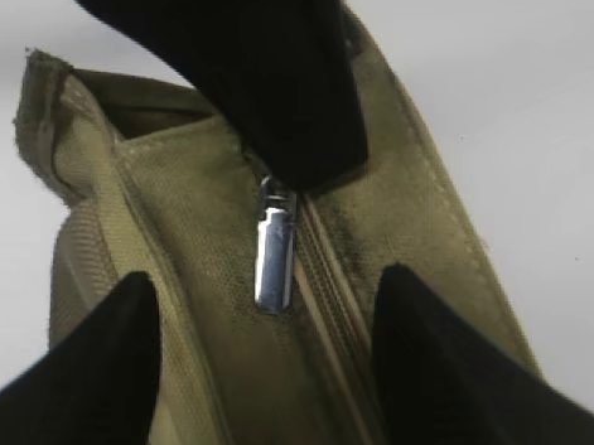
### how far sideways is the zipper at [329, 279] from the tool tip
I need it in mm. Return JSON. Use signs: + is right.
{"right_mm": 14}

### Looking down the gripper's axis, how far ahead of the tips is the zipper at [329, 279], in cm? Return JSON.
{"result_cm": 2.2}

